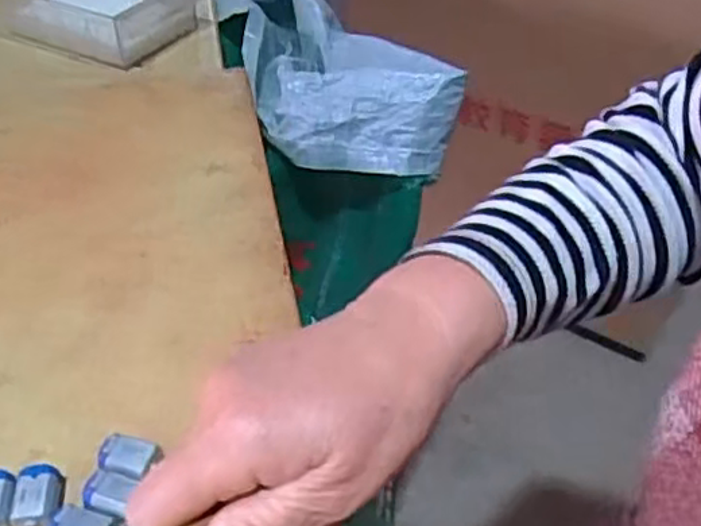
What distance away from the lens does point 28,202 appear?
56.6cm

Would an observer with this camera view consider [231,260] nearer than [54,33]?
Yes

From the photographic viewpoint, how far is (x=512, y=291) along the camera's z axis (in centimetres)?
32.7

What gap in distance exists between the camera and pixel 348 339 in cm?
31.0

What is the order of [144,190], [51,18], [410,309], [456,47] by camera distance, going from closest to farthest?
[410,309]
[144,190]
[51,18]
[456,47]

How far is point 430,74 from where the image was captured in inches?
24.06

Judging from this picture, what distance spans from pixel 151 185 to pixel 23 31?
0.307 meters

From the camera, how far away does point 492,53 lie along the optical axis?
1282 millimetres

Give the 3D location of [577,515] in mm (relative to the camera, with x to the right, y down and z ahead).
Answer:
(338, 373, 1285)

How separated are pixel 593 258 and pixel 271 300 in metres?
0.198

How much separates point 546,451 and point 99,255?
91.9 centimetres

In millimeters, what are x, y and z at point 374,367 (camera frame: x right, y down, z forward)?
(8, 36, 299)

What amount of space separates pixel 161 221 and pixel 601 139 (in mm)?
293

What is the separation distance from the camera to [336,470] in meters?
0.283

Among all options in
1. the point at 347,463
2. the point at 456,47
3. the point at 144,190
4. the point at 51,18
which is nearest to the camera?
the point at 347,463

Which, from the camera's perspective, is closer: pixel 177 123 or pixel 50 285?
pixel 50 285

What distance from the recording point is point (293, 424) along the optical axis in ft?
0.928

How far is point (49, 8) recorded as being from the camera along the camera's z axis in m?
0.736

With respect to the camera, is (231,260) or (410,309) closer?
(410,309)

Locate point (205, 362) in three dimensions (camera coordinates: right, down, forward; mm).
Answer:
(-79, 53, 454)

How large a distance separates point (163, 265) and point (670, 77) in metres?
0.312

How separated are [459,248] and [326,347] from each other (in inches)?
2.83

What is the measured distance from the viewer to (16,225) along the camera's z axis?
547 mm
